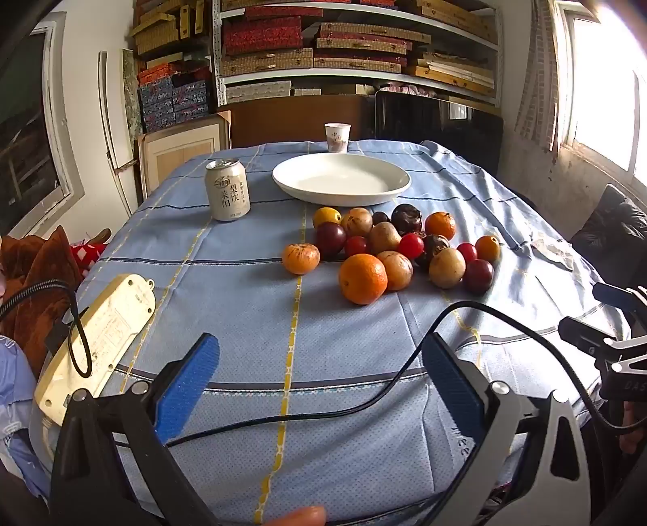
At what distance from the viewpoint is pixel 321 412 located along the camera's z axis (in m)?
0.15

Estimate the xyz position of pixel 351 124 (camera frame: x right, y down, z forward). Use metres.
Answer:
(0.185, -0.853, 1.312)

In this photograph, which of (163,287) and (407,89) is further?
(407,89)

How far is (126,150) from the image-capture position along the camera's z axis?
3.621 feet

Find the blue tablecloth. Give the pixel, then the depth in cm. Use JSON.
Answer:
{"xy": [251, 308], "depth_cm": 23.6}

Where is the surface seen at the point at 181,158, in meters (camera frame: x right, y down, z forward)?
(-0.848, -0.661, 1.252)

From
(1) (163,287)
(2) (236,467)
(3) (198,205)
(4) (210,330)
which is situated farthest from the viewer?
(3) (198,205)

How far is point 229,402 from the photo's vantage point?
15.3 cm

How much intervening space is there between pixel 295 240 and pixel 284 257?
0.07 meters

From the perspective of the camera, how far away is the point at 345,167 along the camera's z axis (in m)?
0.53

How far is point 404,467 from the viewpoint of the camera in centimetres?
10.6

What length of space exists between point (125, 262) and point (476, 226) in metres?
0.57

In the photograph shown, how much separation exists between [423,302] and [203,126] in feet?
4.98

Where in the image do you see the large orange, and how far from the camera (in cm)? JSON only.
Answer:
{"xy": [362, 278], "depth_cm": 21.9}

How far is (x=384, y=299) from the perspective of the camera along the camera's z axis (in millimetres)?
243

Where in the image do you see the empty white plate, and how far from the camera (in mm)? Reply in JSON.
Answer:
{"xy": [342, 177], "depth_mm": 492}

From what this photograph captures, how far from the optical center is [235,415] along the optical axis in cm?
14.5

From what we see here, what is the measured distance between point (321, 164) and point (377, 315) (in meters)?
0.41

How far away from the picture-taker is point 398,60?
1106 millimetres

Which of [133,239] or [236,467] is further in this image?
[133,239]
